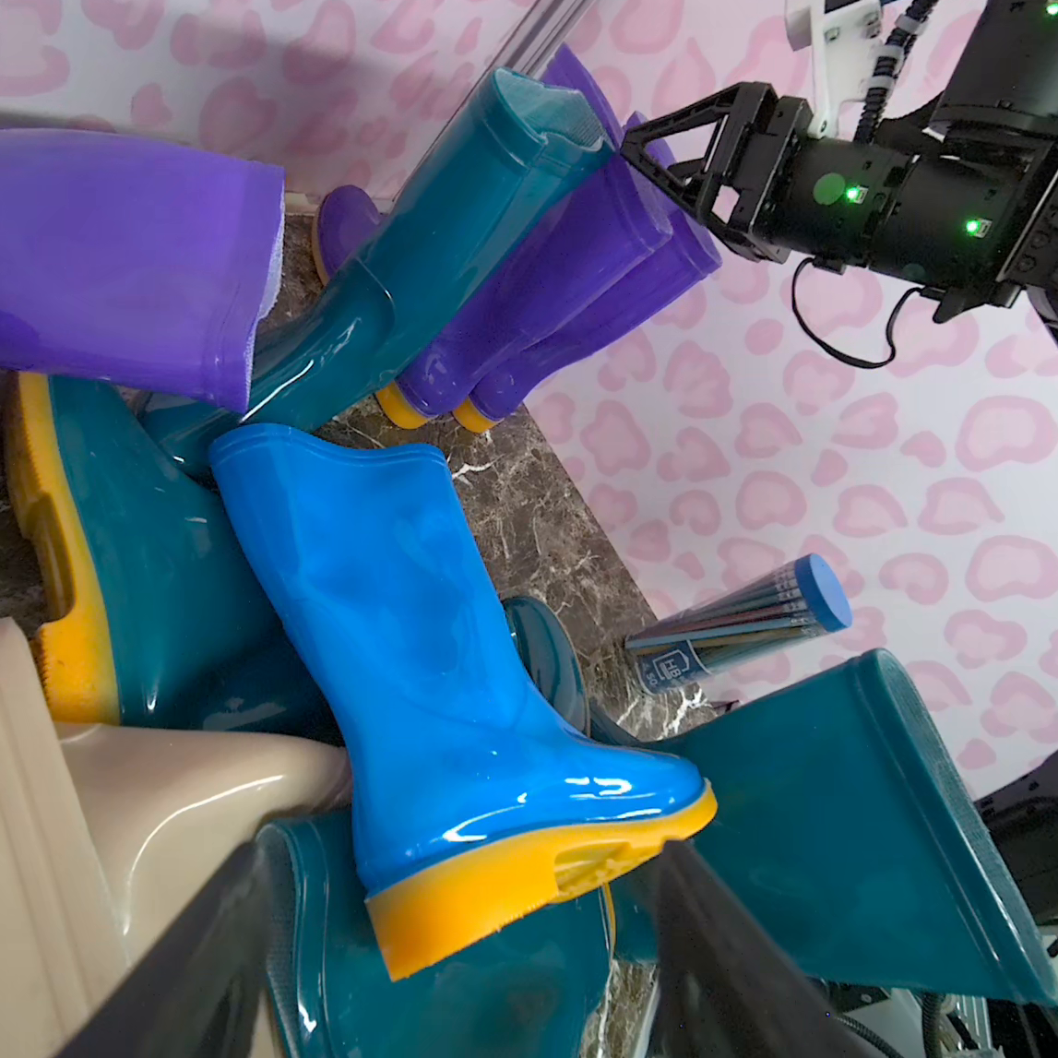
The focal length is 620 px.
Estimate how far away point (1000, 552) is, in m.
0.617
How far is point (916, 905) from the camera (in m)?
0.315
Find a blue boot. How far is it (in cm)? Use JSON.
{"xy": [507, 813], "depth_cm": 26.5}
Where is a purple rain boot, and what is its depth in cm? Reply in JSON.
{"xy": [685, 259], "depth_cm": 47.8}
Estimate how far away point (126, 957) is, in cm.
19.2
